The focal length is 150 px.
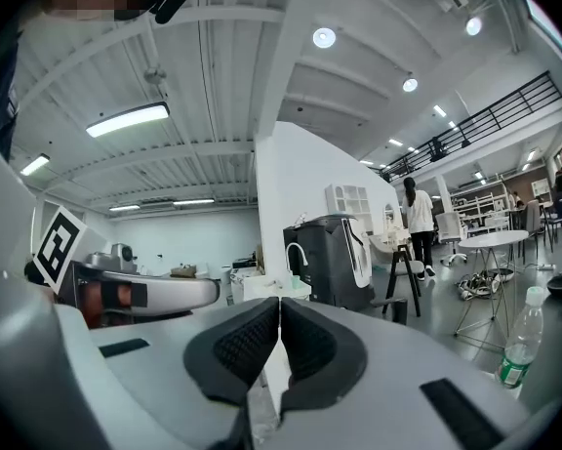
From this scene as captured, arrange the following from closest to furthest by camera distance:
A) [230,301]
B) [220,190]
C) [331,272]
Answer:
[331,272] < [230,301] < [220,190]

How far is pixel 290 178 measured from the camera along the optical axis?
2.618m

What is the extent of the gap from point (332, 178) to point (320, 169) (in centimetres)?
30.6

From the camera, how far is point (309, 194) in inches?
105.88

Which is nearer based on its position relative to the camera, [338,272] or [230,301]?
[338,272]

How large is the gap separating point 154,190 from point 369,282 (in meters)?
5.056

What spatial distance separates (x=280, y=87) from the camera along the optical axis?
1.106 m

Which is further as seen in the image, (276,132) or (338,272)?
(276,132)

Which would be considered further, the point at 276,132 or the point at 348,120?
the point at 348,120

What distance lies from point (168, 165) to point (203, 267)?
3290 mm

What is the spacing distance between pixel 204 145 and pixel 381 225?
3.888m

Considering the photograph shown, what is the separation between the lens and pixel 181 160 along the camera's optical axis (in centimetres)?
241.9

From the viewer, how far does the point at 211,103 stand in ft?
4.625

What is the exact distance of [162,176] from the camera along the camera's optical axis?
2.757 metres

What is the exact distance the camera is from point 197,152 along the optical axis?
6.719 ft

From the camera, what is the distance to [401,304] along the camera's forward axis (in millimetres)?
275

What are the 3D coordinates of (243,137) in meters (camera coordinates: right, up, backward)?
(-0.600, 1.407, -2.129)

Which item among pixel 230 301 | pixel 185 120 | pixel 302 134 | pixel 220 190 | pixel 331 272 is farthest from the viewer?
pixel 220 190

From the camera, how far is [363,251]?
1.472 metres

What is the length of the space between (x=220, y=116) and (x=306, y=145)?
1.862 meters

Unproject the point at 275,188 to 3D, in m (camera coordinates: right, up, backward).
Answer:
(-0.064, 0.430, -1.729)

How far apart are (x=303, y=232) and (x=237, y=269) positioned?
122.3cm

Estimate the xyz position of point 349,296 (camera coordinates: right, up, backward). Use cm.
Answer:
(66.9, -69.3, -128.4)
